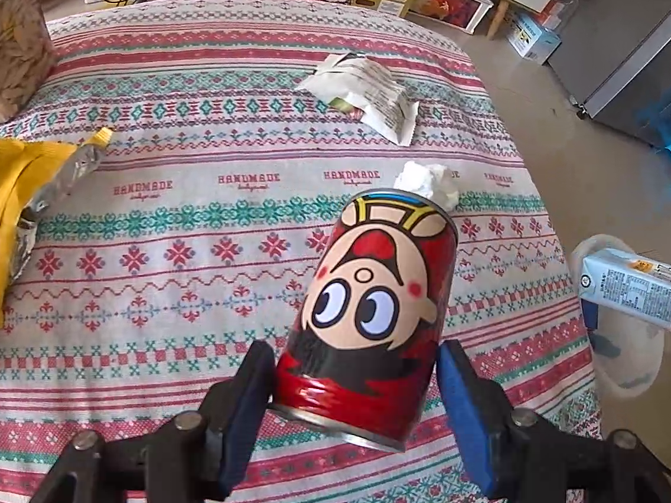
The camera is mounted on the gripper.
[request] Going by the picture alone, is the red can at pixel (358, 361) up or down from the white tissue at pixel (430, 180)? One word. Answer in JSON.
[reply] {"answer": "down"}
[request] Thinking about the red can at pixel (358, 361), would the white tissue at pixel (430, 180) need to go farther away from the camera or closer to the camera to end up in the same spot? Answer in JSON.
[reply] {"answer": "closer"}
[request] Does the red can at pixel (358, 361) span less than 0.9 inches in width? Answer in JSON.
[reply] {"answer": false}
